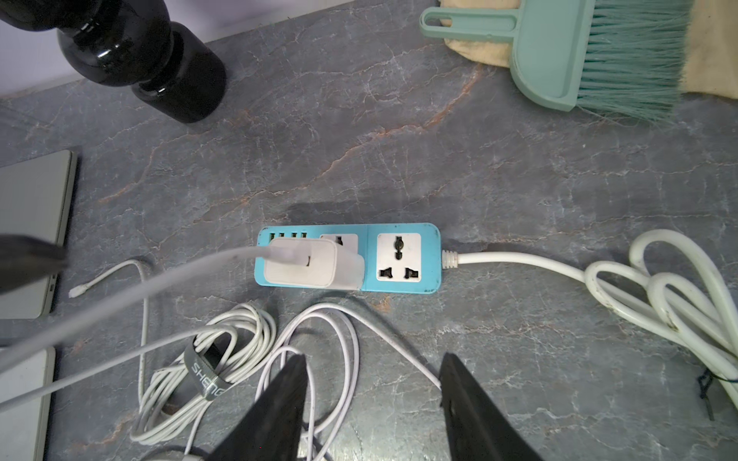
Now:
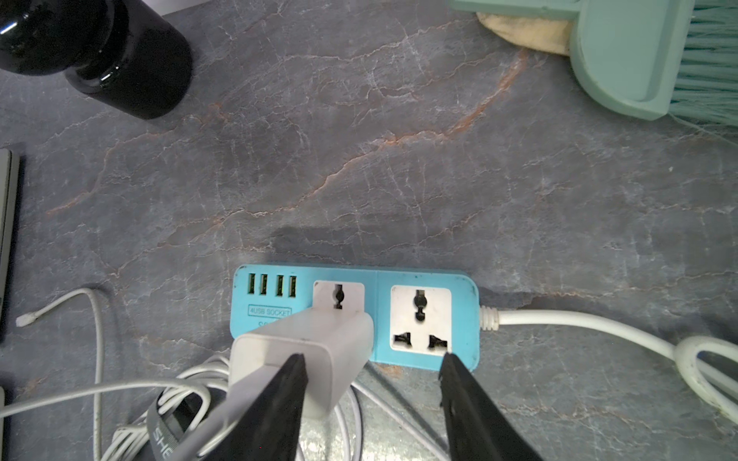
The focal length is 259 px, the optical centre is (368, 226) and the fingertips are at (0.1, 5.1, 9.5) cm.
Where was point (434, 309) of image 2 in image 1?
[408, 249]
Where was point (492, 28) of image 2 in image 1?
[455, 49]
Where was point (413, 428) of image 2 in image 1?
[400, 350]
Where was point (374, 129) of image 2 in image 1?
[369, 125]
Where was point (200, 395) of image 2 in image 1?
[230, 333]
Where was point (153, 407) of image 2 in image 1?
[190, 347]
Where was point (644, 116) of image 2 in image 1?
[562, 108]
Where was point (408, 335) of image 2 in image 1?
[390, 270]
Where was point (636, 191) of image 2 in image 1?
[560, 162]
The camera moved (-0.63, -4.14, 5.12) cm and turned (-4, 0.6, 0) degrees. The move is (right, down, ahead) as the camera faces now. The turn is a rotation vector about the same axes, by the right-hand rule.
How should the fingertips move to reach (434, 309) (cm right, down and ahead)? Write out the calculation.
In image 1: (408, 249)
Lens distortion: small
Corrected for the turn = (408, 249) rotated by (4, -0.6, 0) degrees = (405, 231)
Parallax in y = 231 − 309 = -78 px
Pixels from centre = 231 − 226 = 5 px
Depth = (focal length × move down − pixels from centre × move ahead) ÷ parallax = (259 × (-4.14) − 5 × 5.12) ÷ (-78) = (-1072.26 − 25.6) ÷ (-78) = -1097.86 ÷ (-78) = 14.1 cm
Right of the camera ≈ 3.6 cm
Down from the camera ≈ 4.2 cm
Offset = (right, down, depth) − fingertips = (3.6, 4.2, 14.1) − (0.1, 5.1, 9.5) = (3.5, -0.9, 4.6) cm
Would the fingertips close on that exact spot? no
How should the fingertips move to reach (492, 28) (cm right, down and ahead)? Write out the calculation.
In image 1: (455, 49)
Lens distortion: small
Corrected for the turn = (455, 49) rotated by (4, -0.6, 0) degrees = (456, 22)
Parallax in x = 456 − 492 = -36 px
Pixels from centre = 456 − 368 = 88 px
Depth = (focal length × move right − pixels from centre × move ahead) ÷ parallax = (259 × (-0.63) − 88 × 5.12) ÷ (-36) = (-163.17 − 450.56) ÷ (-36) = -613.73 ÷ (-36) = 17.0 cm
Right of the camera ≈ 8.2 cm
Down from the camera ≈ -12.1 cm
Offset = (right, down, depth) − fingertips = (8.2, -12.1, 17.0) − (0.1, 5.1, 9.5) = (8.1, -17.2, 7.5) cm
Would the fingertips close on that exact spot? no
